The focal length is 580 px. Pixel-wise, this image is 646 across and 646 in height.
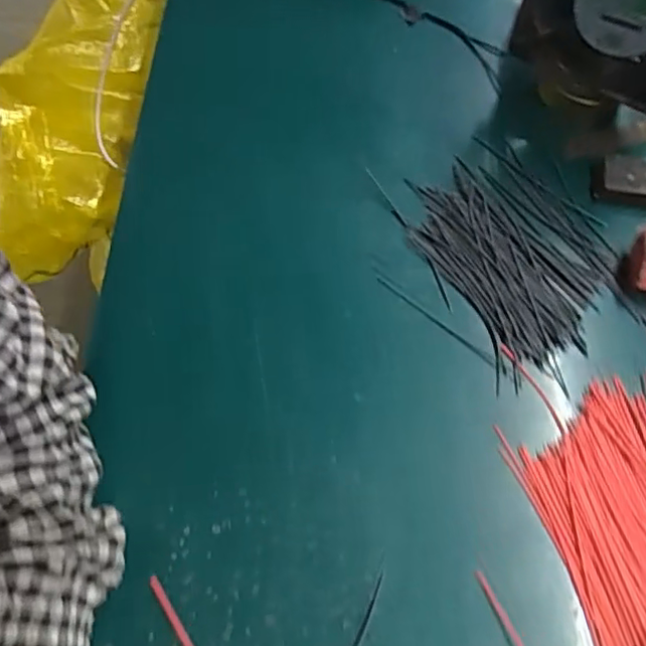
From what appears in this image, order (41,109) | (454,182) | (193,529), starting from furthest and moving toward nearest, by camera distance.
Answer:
(41,109)
(454,182)
(193,529)

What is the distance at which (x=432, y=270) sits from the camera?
38.7 centimetres

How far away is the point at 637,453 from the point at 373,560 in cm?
16.4

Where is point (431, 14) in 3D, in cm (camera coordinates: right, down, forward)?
(8.7, -24.3, 47.1)

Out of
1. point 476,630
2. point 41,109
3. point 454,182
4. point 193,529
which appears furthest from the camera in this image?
point 41,109

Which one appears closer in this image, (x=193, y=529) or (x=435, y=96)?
(x=193, y=529)

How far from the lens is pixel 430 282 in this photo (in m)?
0.384

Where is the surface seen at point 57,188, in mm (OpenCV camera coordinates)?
(-309, -155, 708)

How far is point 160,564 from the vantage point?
1.048 ft

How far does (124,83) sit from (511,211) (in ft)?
1.665

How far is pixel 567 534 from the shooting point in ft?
1.031

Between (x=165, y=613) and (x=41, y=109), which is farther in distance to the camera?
(x=41, y=109)

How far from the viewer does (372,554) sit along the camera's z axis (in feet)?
1.043

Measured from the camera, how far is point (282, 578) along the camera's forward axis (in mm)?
315

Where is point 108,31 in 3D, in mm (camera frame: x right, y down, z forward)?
(-236, -321, 675)

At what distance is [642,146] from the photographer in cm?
41.1

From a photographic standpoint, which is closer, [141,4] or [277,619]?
[277,619]

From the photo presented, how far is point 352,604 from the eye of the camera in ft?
1.012

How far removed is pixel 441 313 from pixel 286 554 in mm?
174

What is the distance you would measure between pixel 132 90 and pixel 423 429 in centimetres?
56.9

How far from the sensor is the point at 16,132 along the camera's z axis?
690 millimetres

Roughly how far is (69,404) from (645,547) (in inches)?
12.63

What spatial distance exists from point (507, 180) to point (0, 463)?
1.156 feet
